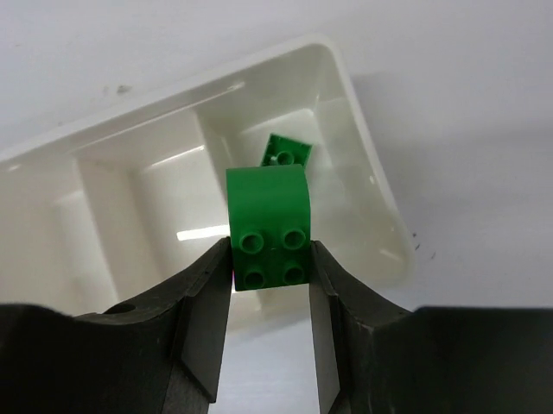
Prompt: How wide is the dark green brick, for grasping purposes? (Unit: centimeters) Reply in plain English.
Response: I'd say 3.0 cm.

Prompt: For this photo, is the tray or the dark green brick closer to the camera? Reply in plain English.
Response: The dark green brick, it seems.

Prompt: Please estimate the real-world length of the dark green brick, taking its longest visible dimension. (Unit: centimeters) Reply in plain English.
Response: 4.8 cm.

